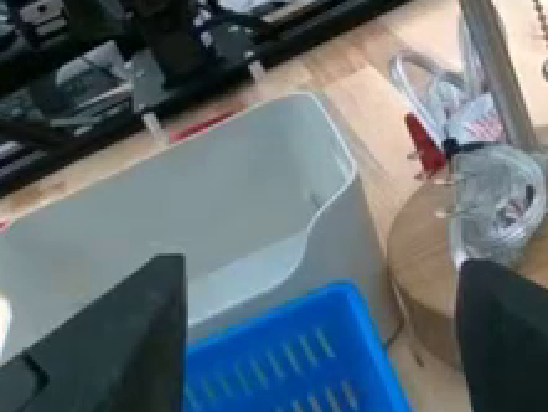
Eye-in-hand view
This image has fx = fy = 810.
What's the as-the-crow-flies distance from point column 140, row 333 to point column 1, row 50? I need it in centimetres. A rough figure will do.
110
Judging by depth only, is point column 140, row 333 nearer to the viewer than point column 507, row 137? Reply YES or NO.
YES
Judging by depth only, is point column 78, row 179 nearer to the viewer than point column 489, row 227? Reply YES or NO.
NO
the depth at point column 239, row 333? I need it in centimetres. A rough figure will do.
31
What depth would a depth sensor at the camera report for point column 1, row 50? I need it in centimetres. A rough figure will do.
110
